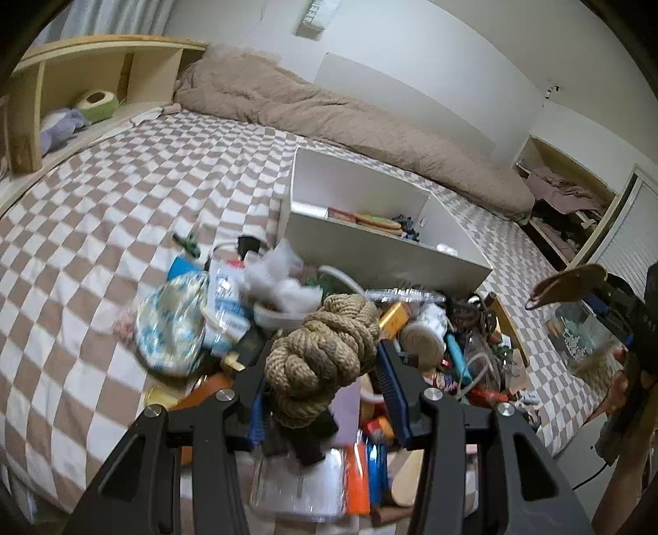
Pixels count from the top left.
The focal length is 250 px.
Who's farther from the camera here, the surface at 264,189 or the surface at 302,342?
Answer: surface at 264,189
Estimate the camera's range to the surface at 373,87. Measure in mm. Digits only.
Answer: 985
is the surface at 297,433 closer than 350 millimeters to the camera
Yes or no?
Answer: Yes
Check whether the surface at 516,394 lies at a greater depth than the surface at 121,288. Yes or no?
Answer: Yes
Now find how far the surface at 264,189 is from the surface at 516,394. Measure in mm. Digits only.
Answer: 606
What's the z-distance of the surface at 376,196 from the camera (mm)? Digits only.
Answer: 505
Distance of the surface at 376,196 relative to the surface at 373,87 (mm)? Digits only.
Answer: 943
